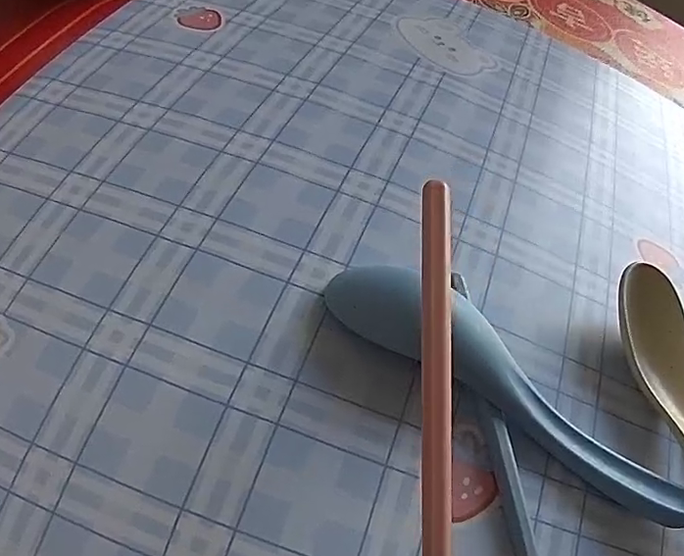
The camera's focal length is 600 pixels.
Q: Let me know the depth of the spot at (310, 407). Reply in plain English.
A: The depth is 18.1 cm.
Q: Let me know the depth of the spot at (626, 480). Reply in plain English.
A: The depth is 17.4 cm.
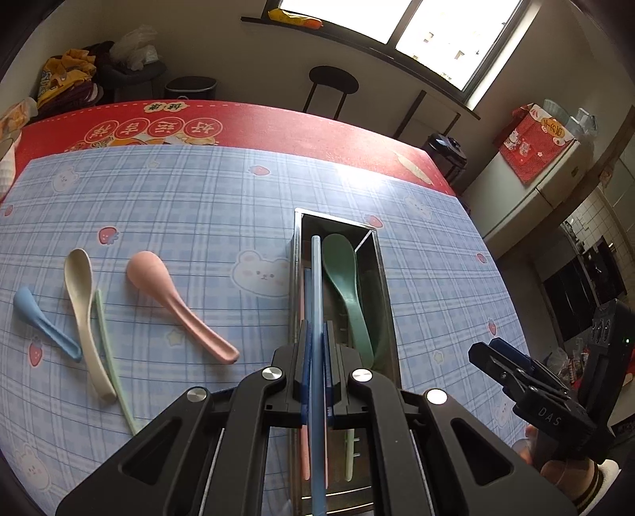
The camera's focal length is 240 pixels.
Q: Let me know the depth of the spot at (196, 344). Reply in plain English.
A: The depth is 18.2 cm.
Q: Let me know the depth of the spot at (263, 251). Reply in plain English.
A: The depth is 25.7 cm.
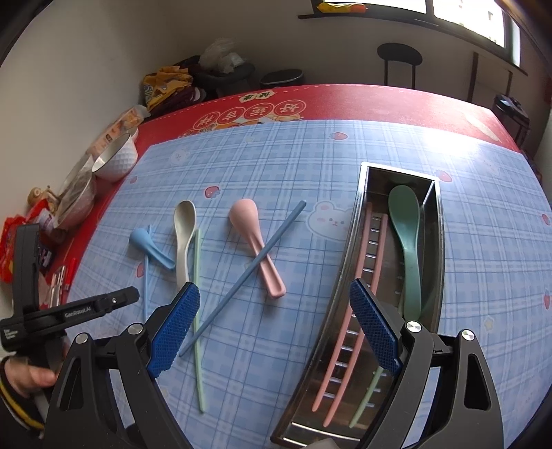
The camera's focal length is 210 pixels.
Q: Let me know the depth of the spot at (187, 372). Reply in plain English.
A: The depth is 17.8 cm.
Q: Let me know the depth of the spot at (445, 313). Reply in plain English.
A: The depth is 14.7 cm.
